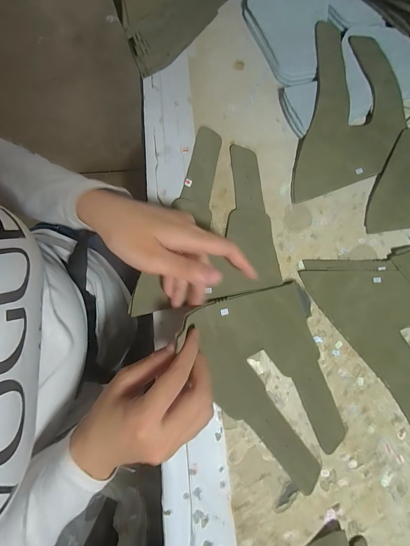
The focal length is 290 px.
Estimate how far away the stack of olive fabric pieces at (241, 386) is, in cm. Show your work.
Edge pixels: (246, 293), (305, 494)
Physical span: about 19.5 cm
Apparent span = sqrt((305 - 246)^2 + (494 - 293)^2) = 209 px
Depth = focal length * physical span / apparent span = 290 * 19.5 / 209 = 27.1 cm
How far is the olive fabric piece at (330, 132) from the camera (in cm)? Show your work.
Edge pixels: (329, 22), (300, 202)
Physical span: about 20.6 cm
Apparent span = sqrt((329 - 300)^2 + (202 - 22)^2) = 182 px
Depth = focal length * physical span / apparent span = 290 * 20.6 / 182 = 32.8 cm
